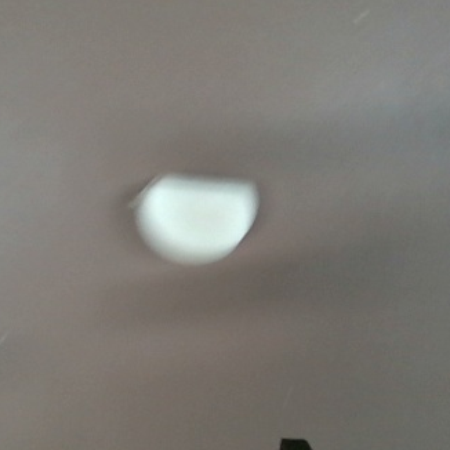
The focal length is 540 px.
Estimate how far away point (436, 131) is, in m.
0.340
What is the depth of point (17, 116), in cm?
32.3
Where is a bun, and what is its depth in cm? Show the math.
Pixel: (193, 216)
Edges: (134, 215), (251, 225)
Span in the image = sqrt((251 - 134)^2 + (225 - 215)^2) = 117 px
True span ≈ 7.3 cm
Distance = focal length * true span / span in the image = 540 * 7.3 / 117 = 33.7 cm
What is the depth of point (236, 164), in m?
0.336
